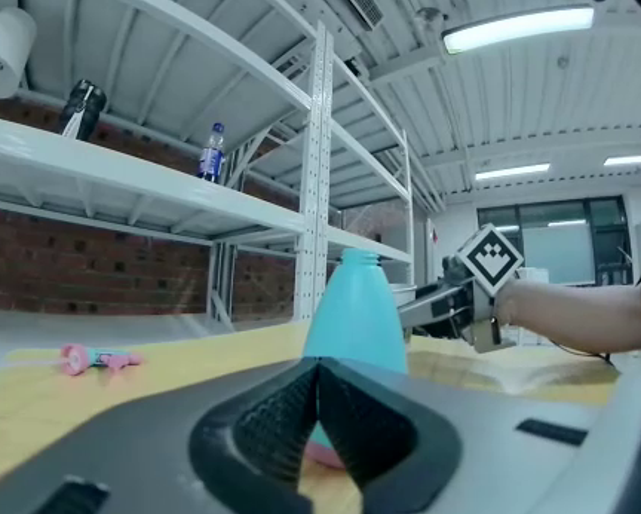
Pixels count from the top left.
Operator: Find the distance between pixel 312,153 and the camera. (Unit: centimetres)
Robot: About 65.4 centimetres.
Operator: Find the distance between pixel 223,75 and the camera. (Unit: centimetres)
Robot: About 53.3 centimetres.
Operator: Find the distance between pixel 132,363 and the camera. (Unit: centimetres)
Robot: About 20.5 centimetres.
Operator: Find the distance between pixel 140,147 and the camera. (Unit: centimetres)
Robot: About 76.0 centimetres.
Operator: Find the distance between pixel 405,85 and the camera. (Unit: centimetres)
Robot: About 192.5 centimetres.
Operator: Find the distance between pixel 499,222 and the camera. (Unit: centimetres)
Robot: About 414.3 centimetres.
